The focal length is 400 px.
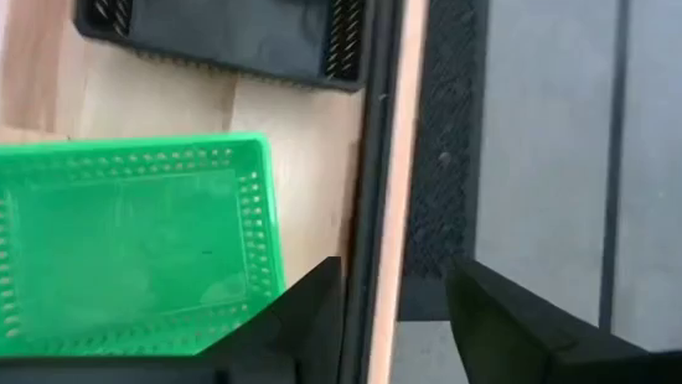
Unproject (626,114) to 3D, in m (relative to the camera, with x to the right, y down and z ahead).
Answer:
(1.139, -0.309, 1.554)

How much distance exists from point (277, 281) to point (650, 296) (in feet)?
6.272

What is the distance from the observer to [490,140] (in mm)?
1345

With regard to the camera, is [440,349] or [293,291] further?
[440,349]

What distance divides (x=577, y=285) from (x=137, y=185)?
160.6cm

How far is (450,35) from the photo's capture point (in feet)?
2.169

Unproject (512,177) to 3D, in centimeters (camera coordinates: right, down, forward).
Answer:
(59.5, -4.9, 136.8)

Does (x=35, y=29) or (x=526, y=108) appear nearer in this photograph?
(x=35, y=29)

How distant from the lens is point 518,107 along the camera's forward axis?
138.7cm

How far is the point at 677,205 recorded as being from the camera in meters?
1.635

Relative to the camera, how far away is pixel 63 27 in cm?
25.2

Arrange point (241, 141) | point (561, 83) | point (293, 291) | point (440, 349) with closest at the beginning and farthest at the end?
point (293, 291), point (241, 141), point (440, 349), point (561, 83)

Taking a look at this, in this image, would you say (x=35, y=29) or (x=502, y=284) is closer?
(x=502, y=284)

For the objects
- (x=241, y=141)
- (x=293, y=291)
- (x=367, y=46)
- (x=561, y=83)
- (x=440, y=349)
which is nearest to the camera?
(x=293, y=291)

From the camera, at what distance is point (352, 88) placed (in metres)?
0.246

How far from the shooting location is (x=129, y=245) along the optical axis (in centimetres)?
24.9

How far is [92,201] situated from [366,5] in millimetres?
207

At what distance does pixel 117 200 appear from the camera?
0.246m

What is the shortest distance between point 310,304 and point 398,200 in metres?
0.241

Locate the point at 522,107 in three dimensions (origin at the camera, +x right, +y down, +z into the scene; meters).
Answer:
(0.639, -0.298, 1.391)

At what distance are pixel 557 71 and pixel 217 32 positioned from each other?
150.3 cm

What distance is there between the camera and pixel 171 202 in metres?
0.256

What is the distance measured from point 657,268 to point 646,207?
10.23 inches
